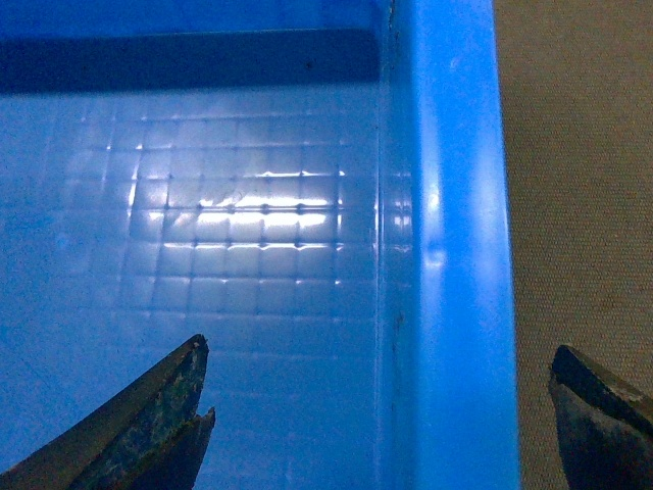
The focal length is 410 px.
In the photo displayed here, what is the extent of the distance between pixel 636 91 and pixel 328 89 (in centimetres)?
19.4

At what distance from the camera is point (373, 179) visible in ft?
0.780

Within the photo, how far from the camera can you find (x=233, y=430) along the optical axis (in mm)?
214

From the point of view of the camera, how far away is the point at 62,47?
278 millimetres

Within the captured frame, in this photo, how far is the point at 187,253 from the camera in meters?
0.238

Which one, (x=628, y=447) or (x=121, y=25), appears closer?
(x=628, y=447)

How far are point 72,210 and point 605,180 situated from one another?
1.060 ft

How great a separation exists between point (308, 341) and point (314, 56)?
176mm

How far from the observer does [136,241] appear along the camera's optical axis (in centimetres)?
24.3

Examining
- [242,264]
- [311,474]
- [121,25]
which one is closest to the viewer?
[311,474]

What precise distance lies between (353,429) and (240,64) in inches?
9.06

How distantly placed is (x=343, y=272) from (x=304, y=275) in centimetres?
2.2

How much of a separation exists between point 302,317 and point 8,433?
6.81 inches

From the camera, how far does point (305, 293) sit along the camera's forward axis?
0.742 feet

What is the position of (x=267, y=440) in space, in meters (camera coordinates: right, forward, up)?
(-0.035, 0.211, -0.097)

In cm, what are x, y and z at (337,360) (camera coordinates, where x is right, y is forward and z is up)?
(0.1, 21.6, -5.7)

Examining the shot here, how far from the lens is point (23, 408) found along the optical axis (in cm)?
22.5

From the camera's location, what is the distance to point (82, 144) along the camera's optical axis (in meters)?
0.261

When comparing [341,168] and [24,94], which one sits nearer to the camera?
[341,168]

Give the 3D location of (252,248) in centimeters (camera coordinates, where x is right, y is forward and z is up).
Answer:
(-4.8, 23.5, 0.3)

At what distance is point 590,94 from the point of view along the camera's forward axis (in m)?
0.258

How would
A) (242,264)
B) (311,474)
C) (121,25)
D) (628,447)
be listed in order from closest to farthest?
(628,447) < (311,474) < (242,264) < (121,25)

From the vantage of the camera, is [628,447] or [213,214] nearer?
[628,447]
